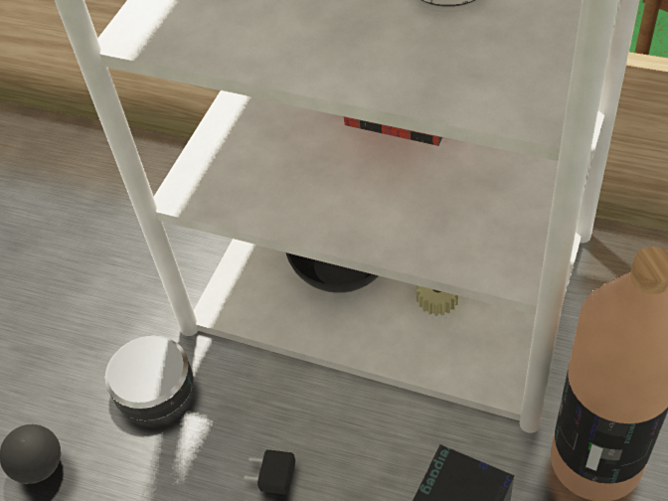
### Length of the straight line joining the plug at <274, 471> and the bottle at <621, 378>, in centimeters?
35.5 cm

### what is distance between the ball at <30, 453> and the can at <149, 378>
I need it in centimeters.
13.3 cm

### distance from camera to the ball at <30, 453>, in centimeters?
91.2 cm

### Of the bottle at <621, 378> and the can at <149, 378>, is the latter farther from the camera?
Yep

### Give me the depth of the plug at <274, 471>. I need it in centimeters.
91.4 cm

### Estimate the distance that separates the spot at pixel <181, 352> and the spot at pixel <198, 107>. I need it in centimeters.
37.4 cm

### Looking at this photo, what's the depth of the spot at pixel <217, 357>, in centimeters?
102.2 cm

